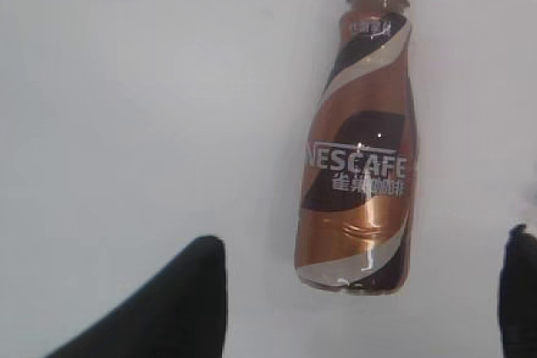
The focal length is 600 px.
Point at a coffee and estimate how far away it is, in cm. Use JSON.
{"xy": [361, 152], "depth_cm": 28.1}
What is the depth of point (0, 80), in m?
0.324
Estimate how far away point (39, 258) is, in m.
0.322
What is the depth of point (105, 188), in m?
0.326
